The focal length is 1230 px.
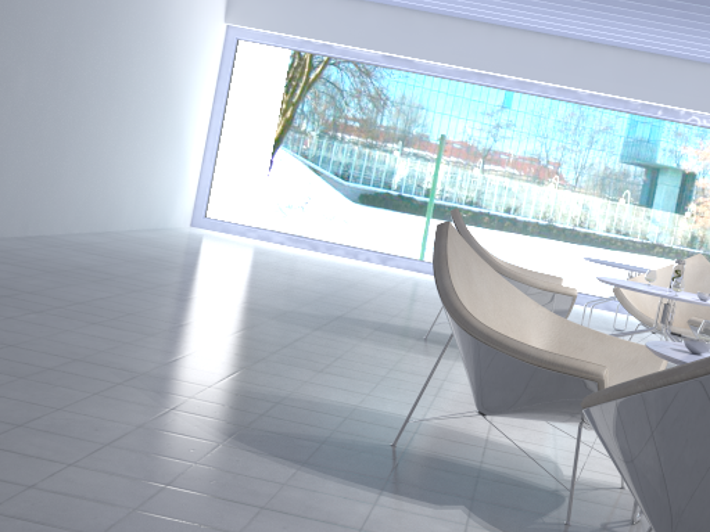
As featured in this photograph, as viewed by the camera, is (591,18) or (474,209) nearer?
(591,18)

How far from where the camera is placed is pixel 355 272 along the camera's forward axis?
10547 mm

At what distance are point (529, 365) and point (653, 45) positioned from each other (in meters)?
8.20

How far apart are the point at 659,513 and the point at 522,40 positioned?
9448 millimetres

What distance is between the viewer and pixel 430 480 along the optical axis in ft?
12.0

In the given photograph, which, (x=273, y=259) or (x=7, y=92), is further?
(x=273, y=259)

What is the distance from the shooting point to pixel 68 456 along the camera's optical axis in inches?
126

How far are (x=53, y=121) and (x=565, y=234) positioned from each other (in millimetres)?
6524

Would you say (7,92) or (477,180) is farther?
(477,180)

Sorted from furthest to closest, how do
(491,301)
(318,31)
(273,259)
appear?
(318,31)
(273,259)
(491,301)

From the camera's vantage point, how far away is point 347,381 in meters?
5.08

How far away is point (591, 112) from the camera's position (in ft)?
43.2

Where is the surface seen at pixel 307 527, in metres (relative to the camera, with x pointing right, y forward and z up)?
(-0.11, 2.96, -0.63)

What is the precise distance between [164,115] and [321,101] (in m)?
3.21

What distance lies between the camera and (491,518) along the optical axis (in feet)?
11.0

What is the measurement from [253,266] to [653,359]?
5.53 meters

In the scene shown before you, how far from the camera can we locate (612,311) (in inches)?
458

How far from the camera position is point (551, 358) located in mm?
3357

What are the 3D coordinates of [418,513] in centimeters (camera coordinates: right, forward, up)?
(17, 327, -66)

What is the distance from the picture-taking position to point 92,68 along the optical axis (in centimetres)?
891

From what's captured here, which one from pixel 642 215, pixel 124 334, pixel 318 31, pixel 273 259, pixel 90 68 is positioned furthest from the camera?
pixel 642 215

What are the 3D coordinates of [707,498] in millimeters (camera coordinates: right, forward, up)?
(685, 2357, -451)

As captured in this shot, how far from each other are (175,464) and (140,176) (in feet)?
24.1
